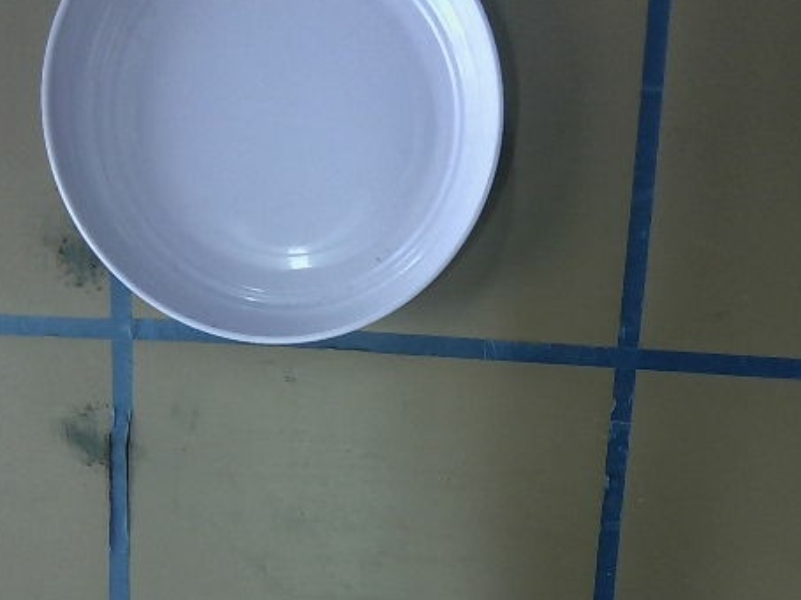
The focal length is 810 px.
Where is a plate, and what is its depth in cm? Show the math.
Location: (271, 131)
Opposite edges: (48, 151), (497, 151)
Apparent size = 497 − 48 = 449 px
Actual size ≈ 19.6 cm
Distance = focal length × actual size / apparent size = 810 × 19.6 / 449 = 35.4 cm
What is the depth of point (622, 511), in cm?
39.4
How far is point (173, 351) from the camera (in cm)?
39.2
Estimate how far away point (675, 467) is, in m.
0.389
